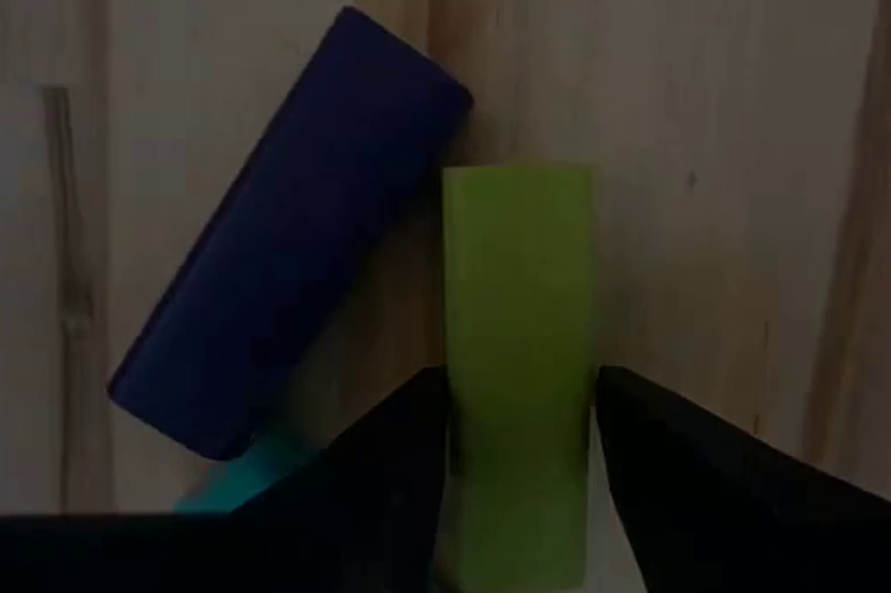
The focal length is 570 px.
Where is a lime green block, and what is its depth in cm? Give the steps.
Location: (516, 206)
Edges: (452, 380), (593, 379)
Size in the image = √((593 − 452)² + (380 − 379)²) = 141 px
Real size ≈ 2.4 cm
Distance = focal length × real size / size in the image = 570 × 2.4 / 141 = 9.7 cm
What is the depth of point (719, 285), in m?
0.109
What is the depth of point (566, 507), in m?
0.097
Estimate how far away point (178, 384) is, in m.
0.095
